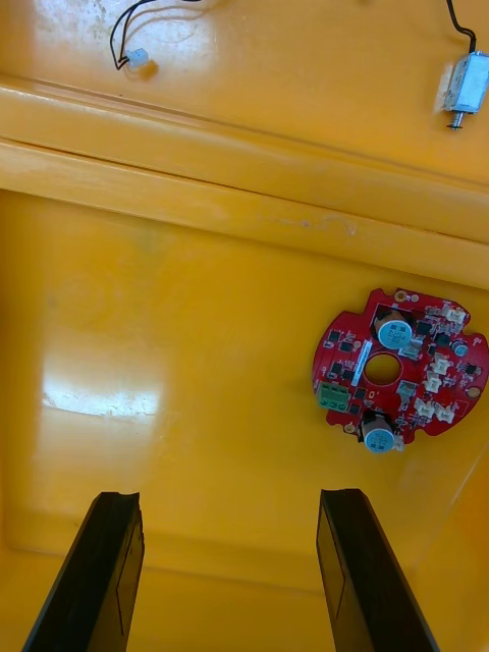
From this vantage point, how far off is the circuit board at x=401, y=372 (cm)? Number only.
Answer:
21.3
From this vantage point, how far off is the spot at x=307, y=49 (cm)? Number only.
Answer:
16.6
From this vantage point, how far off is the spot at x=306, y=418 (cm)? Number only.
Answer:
23.9
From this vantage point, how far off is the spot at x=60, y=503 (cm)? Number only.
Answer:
27.2
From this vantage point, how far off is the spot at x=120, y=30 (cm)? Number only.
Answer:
16.4
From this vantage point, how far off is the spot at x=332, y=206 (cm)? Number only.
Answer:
12.9
